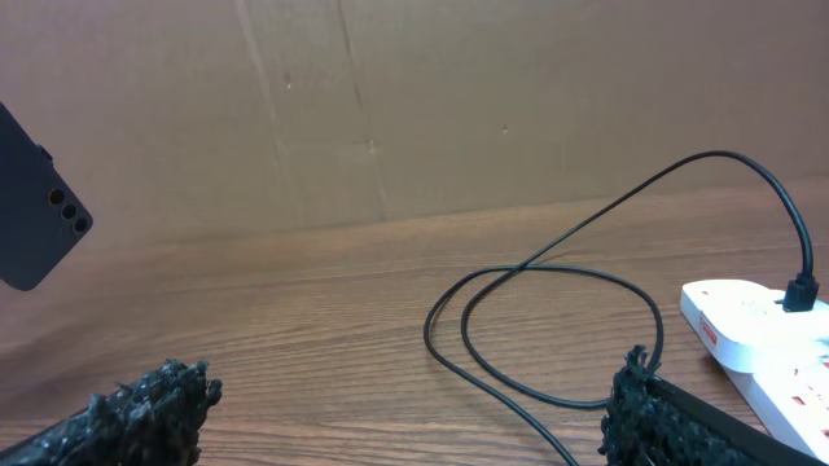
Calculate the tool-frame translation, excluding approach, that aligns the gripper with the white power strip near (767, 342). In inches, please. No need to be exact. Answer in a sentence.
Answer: The gripper should go 8 inches to the right and 4 inches down.
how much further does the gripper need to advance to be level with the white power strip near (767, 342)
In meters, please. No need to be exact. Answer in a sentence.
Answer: The along-axis distance from the fingertips to the white power strip near (767, 342) works out to 0.13 meters.
